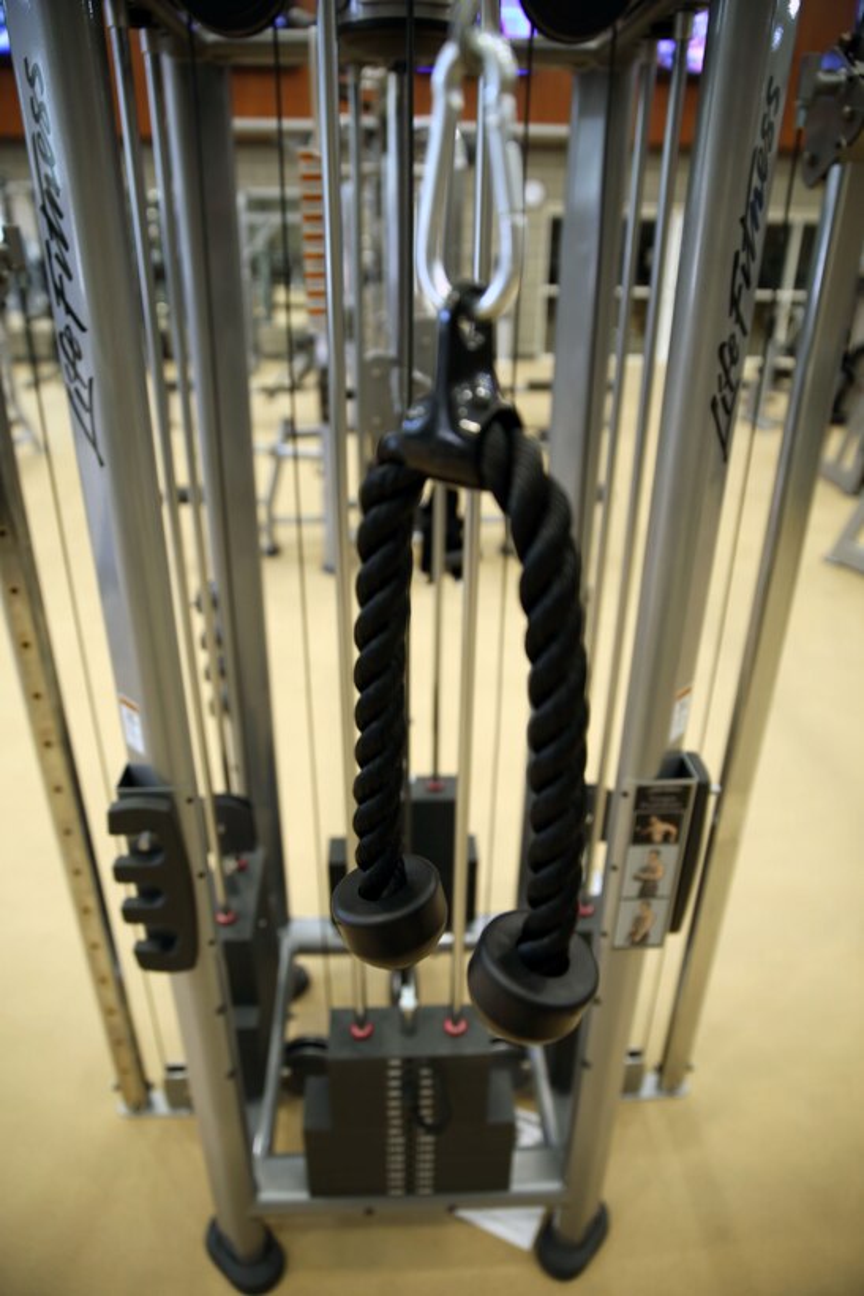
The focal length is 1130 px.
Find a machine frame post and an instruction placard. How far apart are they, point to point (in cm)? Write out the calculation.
Machine frame post: pixel (223, 422), depth ≈ 150.8 cm
Instruction placard: pixel (653, 863), depth ≈ 117.0 cm
Gap in the image plane ≈ 73.1 cm
Depth gap = 150.8 - 117.0 = 33.8 cm
Distance = √(gap in the image plane² + depth gap²) = √(73.1² + 33.8²) = 80.5 cm
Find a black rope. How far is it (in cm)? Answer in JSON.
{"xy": [544, 683], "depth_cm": 56.9}
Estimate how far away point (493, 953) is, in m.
0.641
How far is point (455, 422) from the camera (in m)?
0.575
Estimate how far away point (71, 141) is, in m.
0.866
